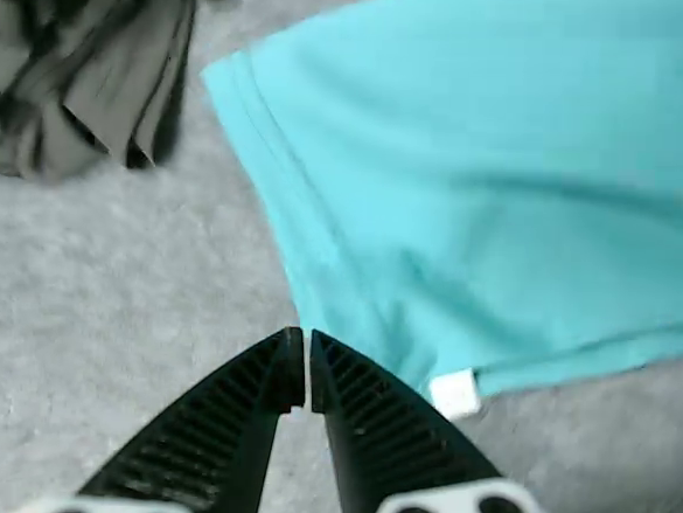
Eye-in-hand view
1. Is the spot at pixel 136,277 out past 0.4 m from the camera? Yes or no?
no
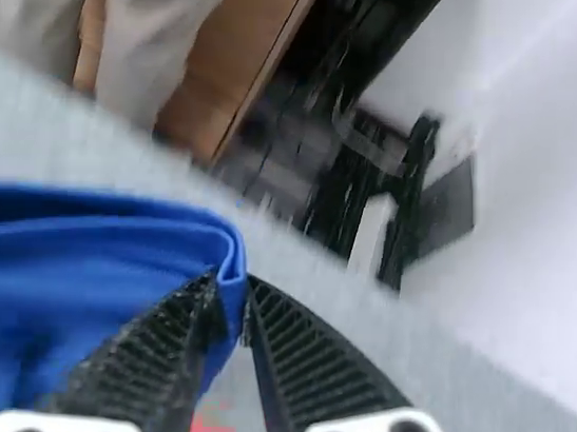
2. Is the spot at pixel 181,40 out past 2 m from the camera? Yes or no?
no
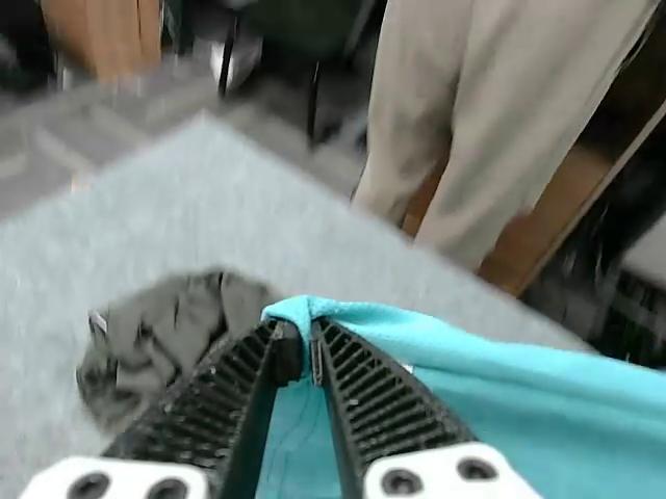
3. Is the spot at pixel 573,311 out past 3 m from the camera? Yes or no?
no
